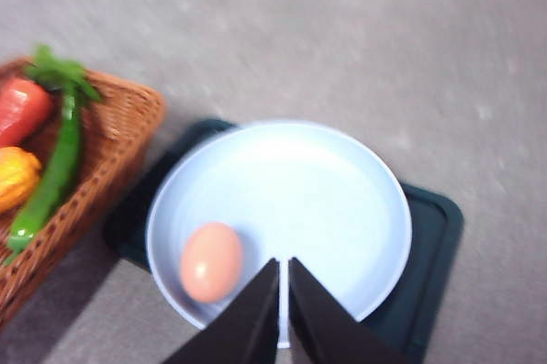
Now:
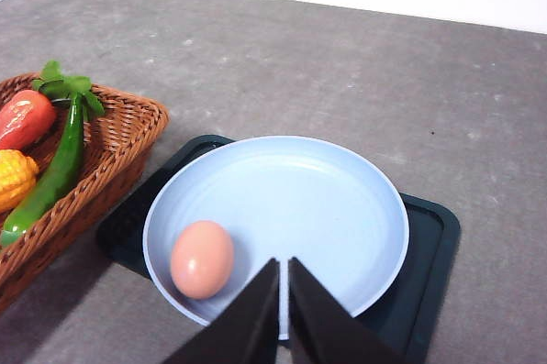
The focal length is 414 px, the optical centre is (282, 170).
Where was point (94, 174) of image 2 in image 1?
[95, 177]
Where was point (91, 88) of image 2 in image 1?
[86, 76]
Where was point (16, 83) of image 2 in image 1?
[11, 72]
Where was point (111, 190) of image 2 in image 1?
[114, 186]
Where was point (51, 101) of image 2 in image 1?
[47, 90]
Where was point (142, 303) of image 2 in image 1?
[151, 302]
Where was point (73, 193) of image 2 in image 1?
[76, 197]
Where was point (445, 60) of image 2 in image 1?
[459, 24]
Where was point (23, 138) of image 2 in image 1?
[22, 132]
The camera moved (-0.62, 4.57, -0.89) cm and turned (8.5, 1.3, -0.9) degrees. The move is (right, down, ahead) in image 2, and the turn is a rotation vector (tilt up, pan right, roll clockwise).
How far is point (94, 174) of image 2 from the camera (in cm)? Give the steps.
Same point in image 1: (95, 177)
Lens distortion: small
Without the rotation = (95, 177) rotated by (-8.5, -1.3, 0.9) degrees = (80, 236)
Parallax in y = 236 - 174 = 62 px
Pixels from centre = 236 - 170 = 66 px
Depth = (focal length * move down - pixels from centre * move ahead) / parallax = (414 * 4.57 - 66 * (-0.89)) / 62 = (1891.98 - (-58.74)) / 62 = 1950.72 / 62 = 31.5 cm
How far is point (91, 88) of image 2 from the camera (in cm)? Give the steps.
Same point in image 1: (86, 76)
Lens distortion: small
Without the rotation = (86, 76) rotated by (-8.5, -1.3, 0.9) degrees = (80, 135)
Parallax in y = 135 - 88 = 47 px
Pixels from centre = 135 - 170 = -35 px
Depth = (focal length * move down - pixels from centre * move ahead) / parallax = (414 * 4.57 - (-35) * (-0.89)) / 47 = (1891.98 - 31.15) / 47 = 1860.83 / 47 = 39.6 cm
